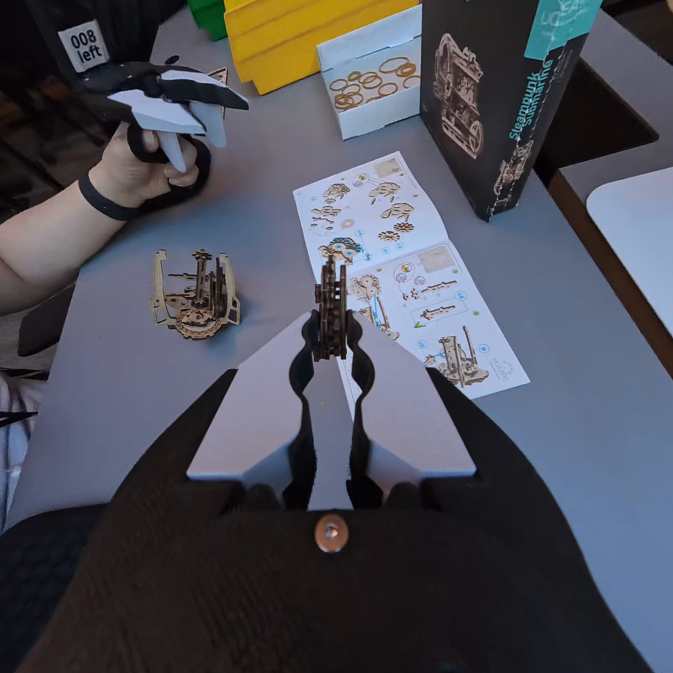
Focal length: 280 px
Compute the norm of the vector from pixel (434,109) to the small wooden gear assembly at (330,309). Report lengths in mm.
~321 mm.
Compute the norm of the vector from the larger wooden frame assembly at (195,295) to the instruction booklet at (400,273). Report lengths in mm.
~214 mm.
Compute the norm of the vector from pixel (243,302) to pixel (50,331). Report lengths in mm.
~468 mm.
